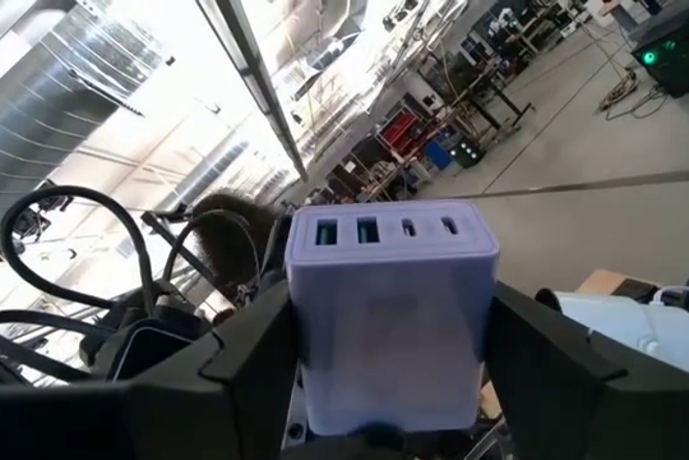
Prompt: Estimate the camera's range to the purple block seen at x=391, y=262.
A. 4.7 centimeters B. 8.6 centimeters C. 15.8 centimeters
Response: B. 8.6 centimeters

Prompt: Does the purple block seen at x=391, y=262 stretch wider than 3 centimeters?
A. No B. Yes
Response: B. Yes

